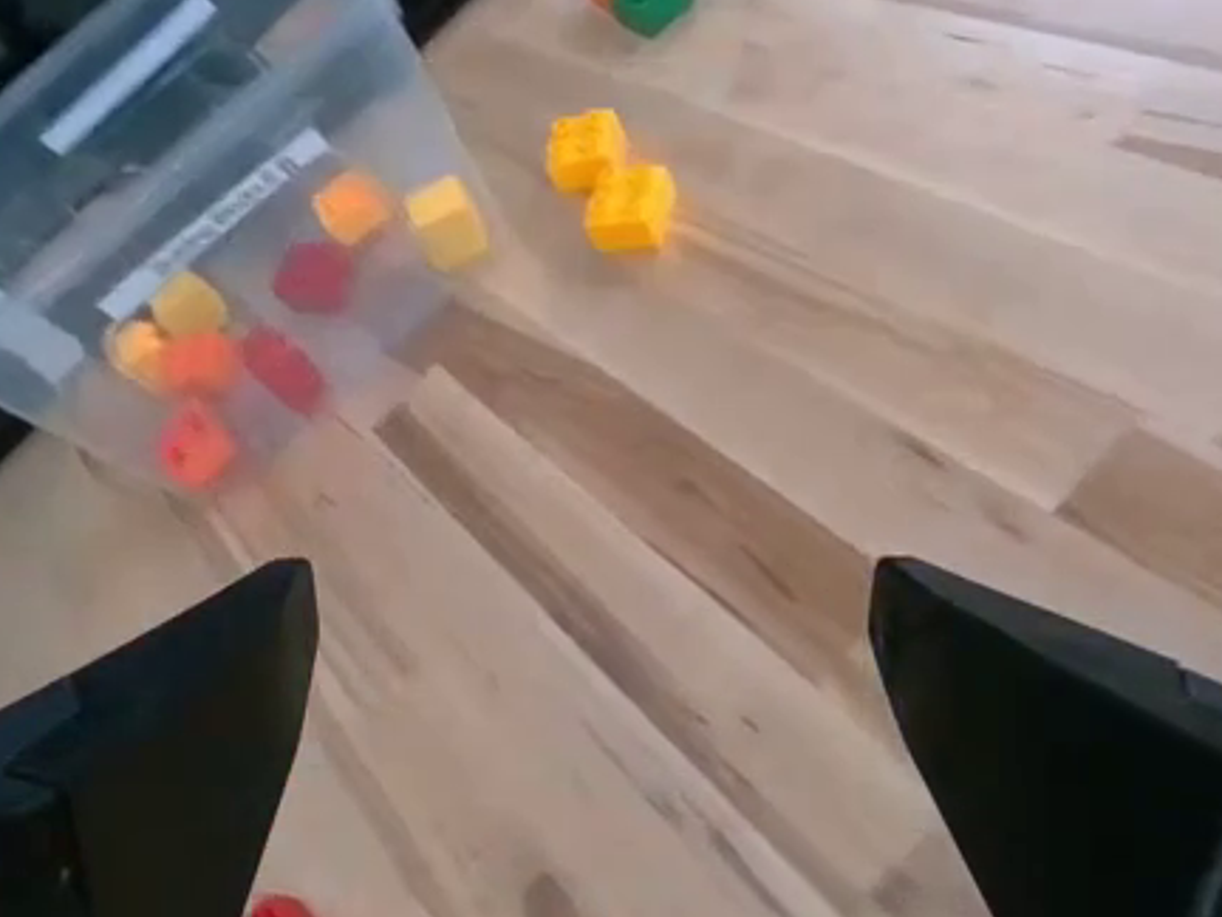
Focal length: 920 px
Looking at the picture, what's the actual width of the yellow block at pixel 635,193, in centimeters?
~3.8cm.

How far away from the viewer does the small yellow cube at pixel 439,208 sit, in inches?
~16.3in.

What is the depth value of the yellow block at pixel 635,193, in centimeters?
~40.6cm.

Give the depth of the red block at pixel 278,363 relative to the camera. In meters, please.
~0.422m.

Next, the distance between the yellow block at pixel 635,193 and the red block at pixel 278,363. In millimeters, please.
~178mm.

